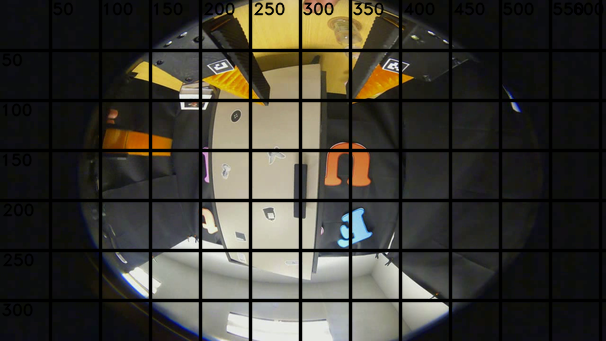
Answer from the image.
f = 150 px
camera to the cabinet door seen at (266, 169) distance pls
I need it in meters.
0.364
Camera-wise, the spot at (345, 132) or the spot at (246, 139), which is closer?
spot at (246, 139)
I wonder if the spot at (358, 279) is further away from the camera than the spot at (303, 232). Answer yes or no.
yes
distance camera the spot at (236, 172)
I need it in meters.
0.396
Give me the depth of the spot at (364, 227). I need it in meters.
0.917
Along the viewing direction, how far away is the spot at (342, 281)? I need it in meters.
1.503
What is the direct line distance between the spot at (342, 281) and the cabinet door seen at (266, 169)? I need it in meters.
2.174
